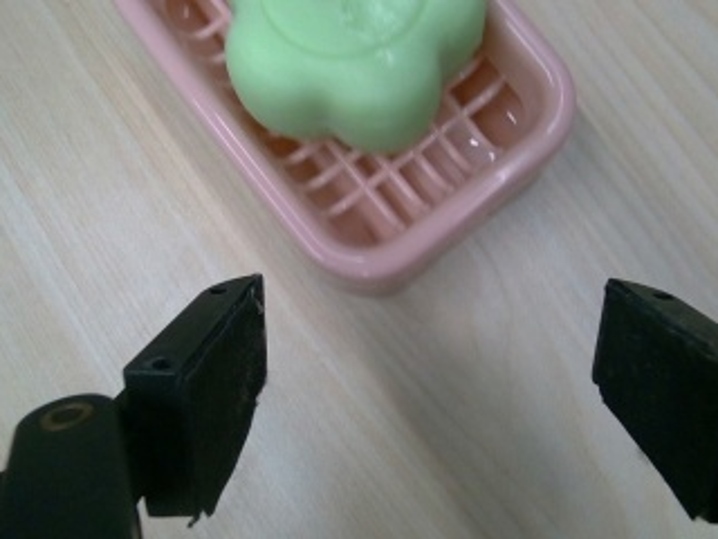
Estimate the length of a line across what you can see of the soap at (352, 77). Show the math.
Physical size: about 5.4 cm
Edge pixels: (229, 77), (454, 77)
Size in pixels = 454 - 229 = 225 px
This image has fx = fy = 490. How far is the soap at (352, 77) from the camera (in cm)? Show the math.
Depth = focal length * physical size / size in pixels = 490 * 5.4 / 225 = 11.8 cm
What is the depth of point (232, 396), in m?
0.079
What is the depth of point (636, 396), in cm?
8.3
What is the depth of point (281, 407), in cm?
15.1
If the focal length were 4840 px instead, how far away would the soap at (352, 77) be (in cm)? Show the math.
Depth = focal length * physical size / size in pixels = 4840 * 5.4 / 225 = 116.2 cm
